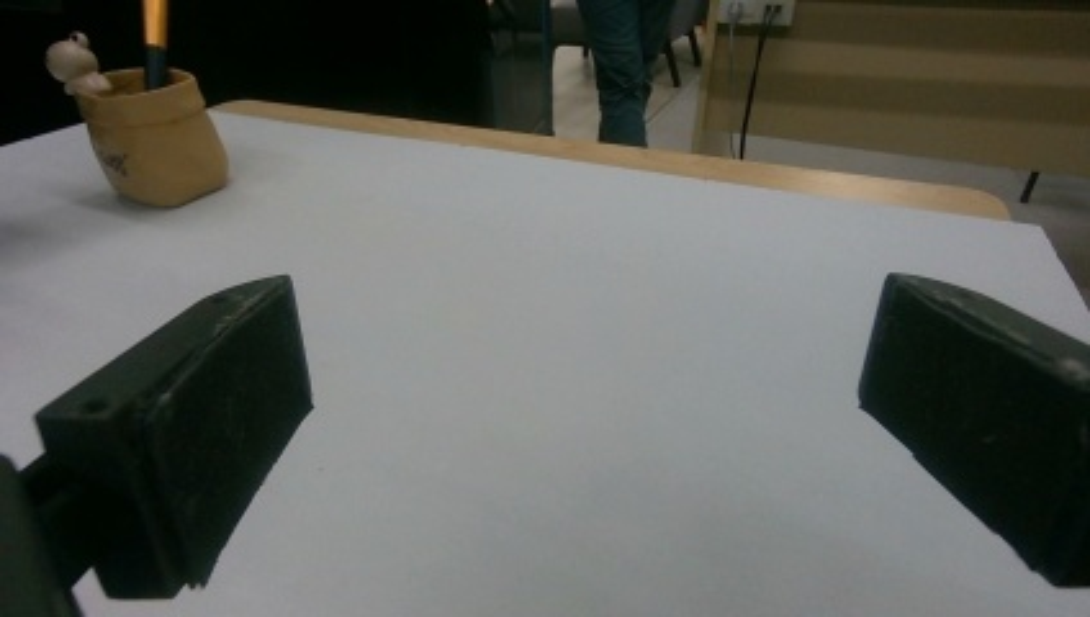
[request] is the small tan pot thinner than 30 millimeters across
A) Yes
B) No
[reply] B
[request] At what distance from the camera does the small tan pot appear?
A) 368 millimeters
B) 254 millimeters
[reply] A
